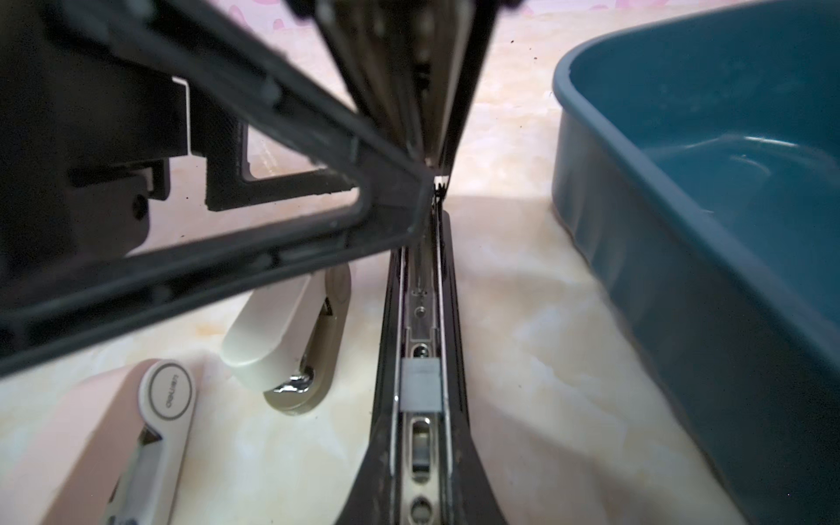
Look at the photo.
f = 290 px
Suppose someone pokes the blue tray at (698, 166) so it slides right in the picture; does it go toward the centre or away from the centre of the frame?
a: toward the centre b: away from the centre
b

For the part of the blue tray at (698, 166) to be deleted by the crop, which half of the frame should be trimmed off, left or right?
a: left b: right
b

